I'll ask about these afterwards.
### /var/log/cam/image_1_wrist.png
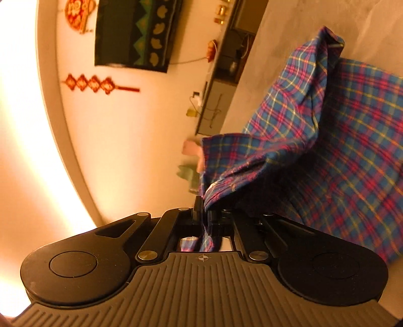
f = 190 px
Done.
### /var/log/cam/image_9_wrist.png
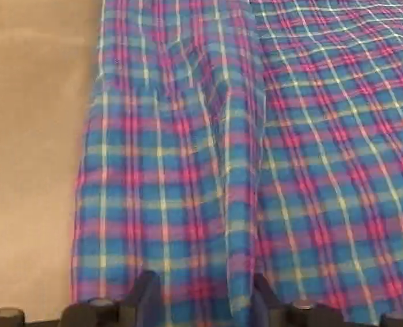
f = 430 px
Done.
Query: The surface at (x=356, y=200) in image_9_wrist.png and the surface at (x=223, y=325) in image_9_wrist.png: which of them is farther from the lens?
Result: surface at (x=356, y=200) in image_9_wrist.png
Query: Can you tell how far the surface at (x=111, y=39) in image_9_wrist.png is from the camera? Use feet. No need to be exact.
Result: 1
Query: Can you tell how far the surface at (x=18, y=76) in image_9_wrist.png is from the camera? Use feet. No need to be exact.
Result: 1
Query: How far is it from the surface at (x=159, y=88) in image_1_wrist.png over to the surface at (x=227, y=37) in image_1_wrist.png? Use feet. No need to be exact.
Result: 3
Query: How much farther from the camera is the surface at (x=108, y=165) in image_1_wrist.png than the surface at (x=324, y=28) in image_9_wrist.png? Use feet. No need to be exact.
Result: 8
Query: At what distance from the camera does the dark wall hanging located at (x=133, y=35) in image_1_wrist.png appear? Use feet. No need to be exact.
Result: 5
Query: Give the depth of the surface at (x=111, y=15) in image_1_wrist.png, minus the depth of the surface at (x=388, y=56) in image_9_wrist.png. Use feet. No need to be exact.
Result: 3
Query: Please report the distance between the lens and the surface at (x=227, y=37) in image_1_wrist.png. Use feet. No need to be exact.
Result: 5
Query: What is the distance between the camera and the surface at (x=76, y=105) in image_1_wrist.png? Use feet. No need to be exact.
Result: 7
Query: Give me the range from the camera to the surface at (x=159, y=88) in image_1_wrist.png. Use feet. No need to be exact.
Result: 6
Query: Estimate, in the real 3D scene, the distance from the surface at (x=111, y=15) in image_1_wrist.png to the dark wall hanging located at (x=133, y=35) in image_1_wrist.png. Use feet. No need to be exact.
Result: 1
